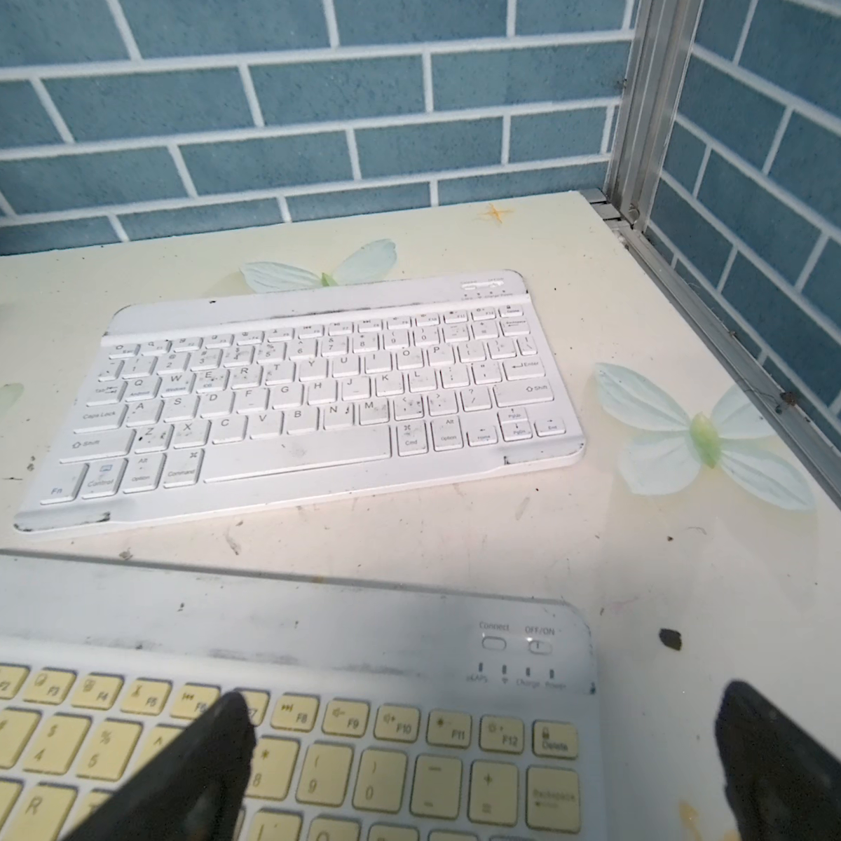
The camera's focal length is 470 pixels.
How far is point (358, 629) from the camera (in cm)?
17.2
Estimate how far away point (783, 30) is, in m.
0.29
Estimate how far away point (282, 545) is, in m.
0.19
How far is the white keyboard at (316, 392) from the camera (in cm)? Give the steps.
Physical size: about 25.6 cm
Edge pixels: (63, 425), (555, 362)
Size in pixels = sqrt((555 - 63)^2 + (425 - 362)^2) = 496 px
Distance = focal length * physical size / size in pixels = 470 * 25.6 / 496 = 24.3 cm
